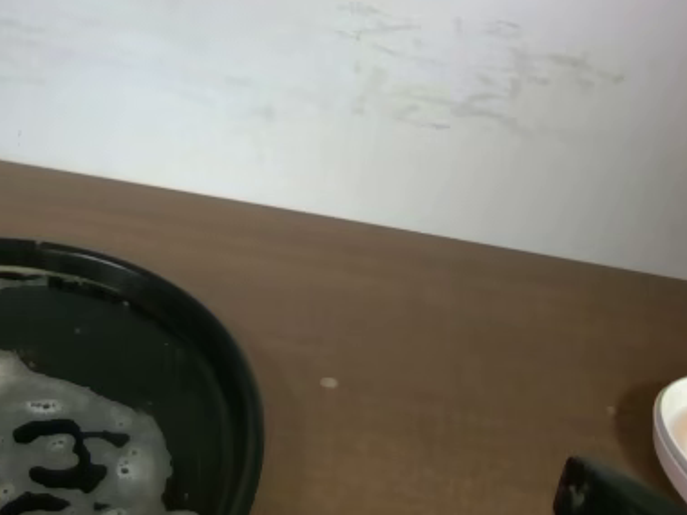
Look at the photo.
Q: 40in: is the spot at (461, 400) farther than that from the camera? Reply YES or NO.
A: NO
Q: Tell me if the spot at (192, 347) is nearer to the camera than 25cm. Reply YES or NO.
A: NO
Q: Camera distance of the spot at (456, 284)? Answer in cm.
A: 55.2cm
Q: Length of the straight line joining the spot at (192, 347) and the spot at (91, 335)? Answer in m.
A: 0.069m
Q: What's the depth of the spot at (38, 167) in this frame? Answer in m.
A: 0.609m
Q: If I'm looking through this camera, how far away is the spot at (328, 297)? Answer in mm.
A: 488mm
